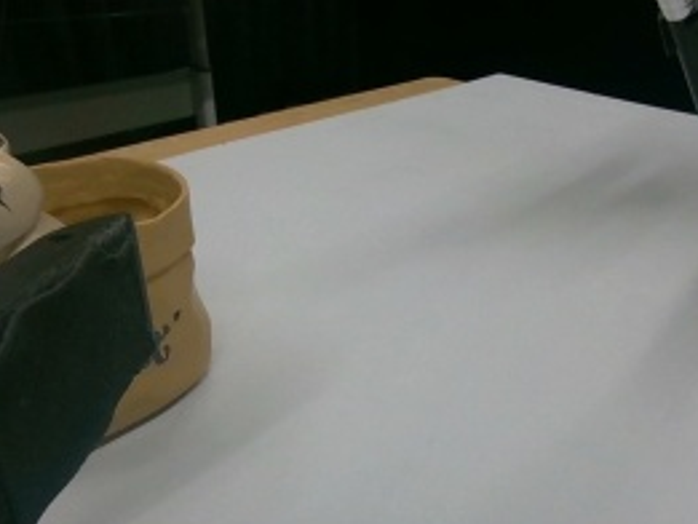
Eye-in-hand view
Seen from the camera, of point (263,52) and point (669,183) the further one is point (263,52).
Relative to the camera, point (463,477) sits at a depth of 0.191 meters.
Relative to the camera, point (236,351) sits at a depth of 0.249 meters.
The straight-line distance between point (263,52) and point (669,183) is 2.346 meters.
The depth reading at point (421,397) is 0.224 meters.
